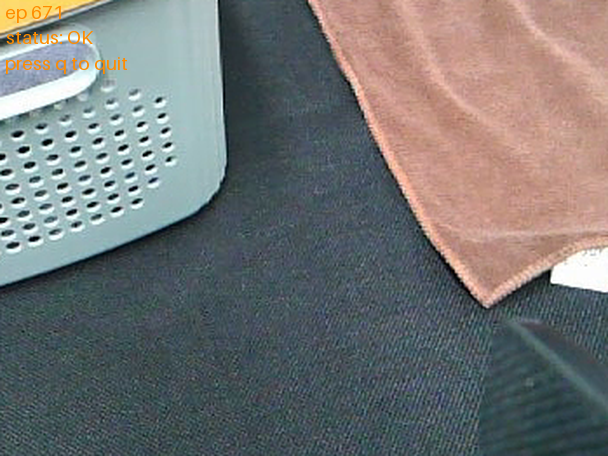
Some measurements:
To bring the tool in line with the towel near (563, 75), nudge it right.
